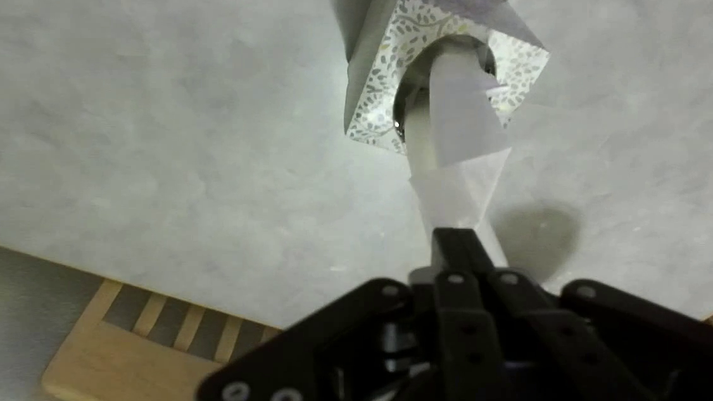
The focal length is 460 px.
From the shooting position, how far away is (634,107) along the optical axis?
473 millimetres

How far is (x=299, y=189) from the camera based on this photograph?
1.829ft

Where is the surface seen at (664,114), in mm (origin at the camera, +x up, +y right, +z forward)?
(90, 323, 477)

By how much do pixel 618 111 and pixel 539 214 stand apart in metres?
0.151

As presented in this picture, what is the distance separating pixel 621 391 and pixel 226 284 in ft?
2.119

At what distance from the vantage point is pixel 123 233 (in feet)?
2.013

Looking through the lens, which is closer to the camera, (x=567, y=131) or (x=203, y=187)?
(x=567, y=131)

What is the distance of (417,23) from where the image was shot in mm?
298

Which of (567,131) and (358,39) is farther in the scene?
(567,131)

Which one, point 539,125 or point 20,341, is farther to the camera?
point 20,341

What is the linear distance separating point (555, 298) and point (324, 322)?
0.063 m

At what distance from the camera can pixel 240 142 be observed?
1.702ft

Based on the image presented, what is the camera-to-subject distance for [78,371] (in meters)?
0.605

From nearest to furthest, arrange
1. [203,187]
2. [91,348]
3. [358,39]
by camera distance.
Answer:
[358,39] → [203,187] → [91,348]

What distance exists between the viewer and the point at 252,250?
62.7 centimetres

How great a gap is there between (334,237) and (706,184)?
0.451 m

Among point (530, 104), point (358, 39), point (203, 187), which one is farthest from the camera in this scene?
point (203, 187)

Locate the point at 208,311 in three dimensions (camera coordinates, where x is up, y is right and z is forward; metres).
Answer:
(-0.171, -0.226, 0.720)

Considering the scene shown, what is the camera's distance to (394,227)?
591 mm

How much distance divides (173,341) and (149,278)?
0.324 feet

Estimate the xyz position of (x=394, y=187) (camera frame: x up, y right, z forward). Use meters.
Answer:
(0.015, 0.046, 0.551)

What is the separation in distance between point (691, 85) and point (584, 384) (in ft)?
1.647

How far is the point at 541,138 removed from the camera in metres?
0.501
